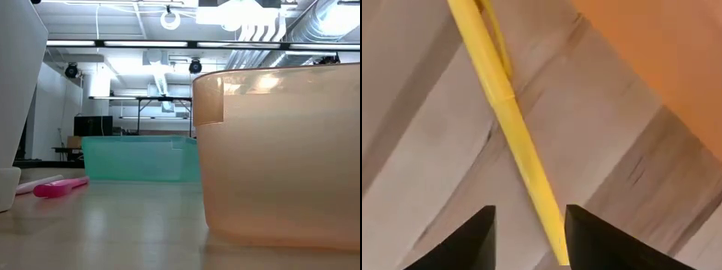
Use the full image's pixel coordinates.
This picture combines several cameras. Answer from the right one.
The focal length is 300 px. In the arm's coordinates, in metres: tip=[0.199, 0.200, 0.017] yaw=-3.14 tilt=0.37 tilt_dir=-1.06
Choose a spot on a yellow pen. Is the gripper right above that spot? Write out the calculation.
Yellow pen: pixel (509, 110)
Where the gripper would land: (540, 206)
Offset right in the picture ~ -0.014 m
Offset up in the picture ~ 0.041 m
Picture right, in the arm's axes = (cos(yaw), sin(yaw)) = (cos(-3.14), sin(-3.14)) = (-1.000, -0.002)
Picture up, in the arm's axes = (-sin(yaw), cos(yaw)) = (0.002, -1.000)
Move = offset right * picture right + offset up * picture up = -0.014 * (-1.000, -0.002) + 0.041 * (0.002, -1.000) = (0.014, -0.041) m
Goal = tip + move = (0.199, 0.200) + (0.014, -0.041) = (0.213, 0.159) m
Distance to move = sqrt(0.014**2 + (-0.041)**2) = 0.043 m
Lined up (within 0.02 m)? 0.043 >= 0.02, so no
